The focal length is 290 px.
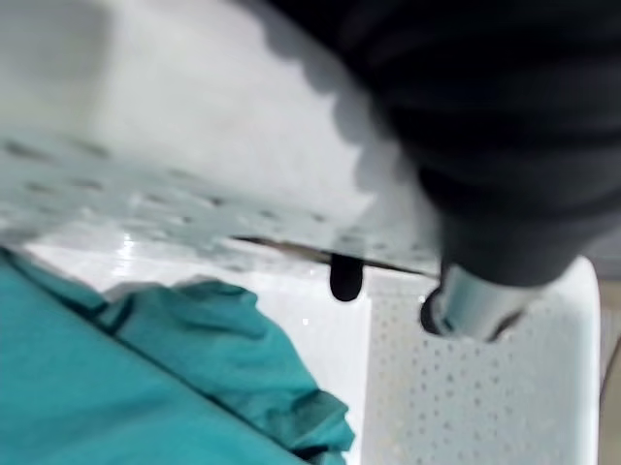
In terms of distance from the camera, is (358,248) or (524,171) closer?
(524,171)

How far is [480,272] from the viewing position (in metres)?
0.066

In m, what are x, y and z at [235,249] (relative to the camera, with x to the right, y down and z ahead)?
(-0.033, 0.003, 0.113)

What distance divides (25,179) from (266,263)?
3.87 inches

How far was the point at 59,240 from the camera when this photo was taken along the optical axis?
101 mm

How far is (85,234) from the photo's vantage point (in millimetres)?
93

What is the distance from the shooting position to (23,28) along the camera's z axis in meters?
0.032

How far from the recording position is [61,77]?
0.117 feet

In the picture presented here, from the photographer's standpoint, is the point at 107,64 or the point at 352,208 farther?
the point at 352,208

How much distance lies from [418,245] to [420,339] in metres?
0.162

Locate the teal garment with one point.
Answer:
[116, 368]

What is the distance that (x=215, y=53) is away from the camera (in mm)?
39

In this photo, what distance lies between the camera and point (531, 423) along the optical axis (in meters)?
0.161

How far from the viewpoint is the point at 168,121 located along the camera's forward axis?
0.041 metres

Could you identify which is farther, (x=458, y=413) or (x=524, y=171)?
(x=458, y=413)

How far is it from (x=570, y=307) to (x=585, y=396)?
0.045 metres

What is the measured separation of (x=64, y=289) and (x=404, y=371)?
21.0 centimetres

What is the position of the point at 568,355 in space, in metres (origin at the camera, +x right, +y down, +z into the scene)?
(0.133, 0.061, 0.156)
